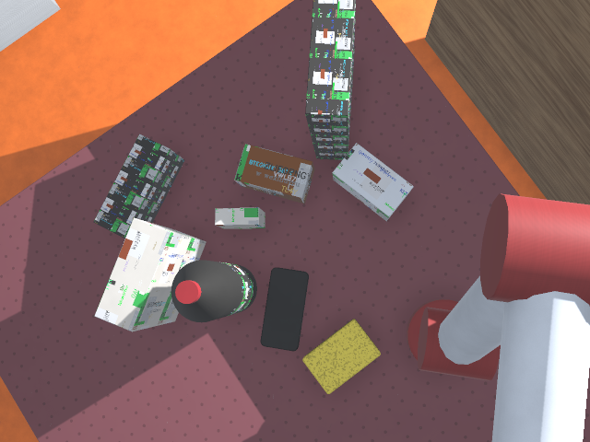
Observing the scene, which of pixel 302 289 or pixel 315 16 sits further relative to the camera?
pixel 302 289

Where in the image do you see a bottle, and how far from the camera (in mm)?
(212, 290), 802 mm

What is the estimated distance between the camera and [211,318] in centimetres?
83.0

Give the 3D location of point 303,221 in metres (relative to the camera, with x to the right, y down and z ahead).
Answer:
(0.016, 0.001, 1.072)

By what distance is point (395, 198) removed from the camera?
98.7 centimetres

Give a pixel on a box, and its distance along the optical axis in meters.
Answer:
[139,186], 1.008 meters

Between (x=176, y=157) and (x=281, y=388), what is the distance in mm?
447

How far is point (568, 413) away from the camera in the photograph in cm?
48.8

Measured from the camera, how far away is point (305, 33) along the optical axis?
1.107 meters

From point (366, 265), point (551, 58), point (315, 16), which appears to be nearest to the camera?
point (315, 16)

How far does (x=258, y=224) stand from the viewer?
3.287 feet

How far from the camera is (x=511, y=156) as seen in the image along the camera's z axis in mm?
1867

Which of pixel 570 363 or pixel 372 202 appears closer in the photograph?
pixel 570 363

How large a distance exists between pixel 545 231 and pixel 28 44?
6.633ft

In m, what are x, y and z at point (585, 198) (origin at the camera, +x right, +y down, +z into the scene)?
(0.780, -0.061, 1.597)

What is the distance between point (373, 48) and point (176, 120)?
38.8 cm

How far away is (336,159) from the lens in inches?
42.36

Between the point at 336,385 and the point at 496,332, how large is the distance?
411 mm

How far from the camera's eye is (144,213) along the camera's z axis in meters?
1.035
